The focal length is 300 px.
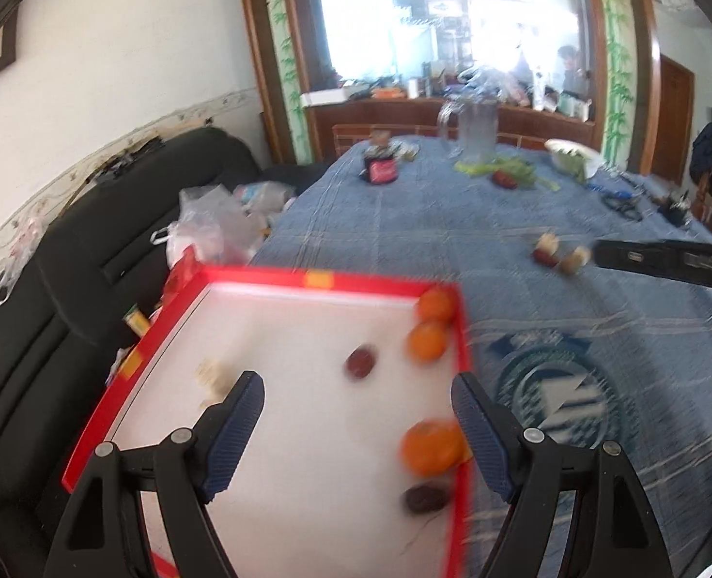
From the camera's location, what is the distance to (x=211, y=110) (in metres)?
1.180

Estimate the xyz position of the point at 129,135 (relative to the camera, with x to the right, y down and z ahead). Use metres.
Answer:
(-0.926, -0.635, 0.836)

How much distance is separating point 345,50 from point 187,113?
80.3cm

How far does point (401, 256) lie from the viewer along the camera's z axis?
12.97 inches

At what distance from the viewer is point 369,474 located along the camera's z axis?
0.504 feet

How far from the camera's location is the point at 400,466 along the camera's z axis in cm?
15.6

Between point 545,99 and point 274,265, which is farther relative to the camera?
point 545,99

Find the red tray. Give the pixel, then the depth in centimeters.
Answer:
[312,277], 27.2 centimeters

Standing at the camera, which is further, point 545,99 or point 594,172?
point 545,99

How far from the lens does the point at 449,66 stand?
938 millimetres

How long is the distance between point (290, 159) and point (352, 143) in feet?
1.515

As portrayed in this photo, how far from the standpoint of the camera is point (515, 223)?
0.356 m

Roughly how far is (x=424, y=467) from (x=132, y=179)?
3.725 ft

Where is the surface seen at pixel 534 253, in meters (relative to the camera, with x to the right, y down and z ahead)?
(0.203, -0.041, 0.295)

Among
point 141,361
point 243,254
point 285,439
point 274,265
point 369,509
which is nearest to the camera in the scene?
point 369,509

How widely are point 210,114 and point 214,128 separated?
0.246 metres

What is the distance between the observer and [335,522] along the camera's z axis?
130 millimetres

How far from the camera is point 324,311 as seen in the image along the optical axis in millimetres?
264
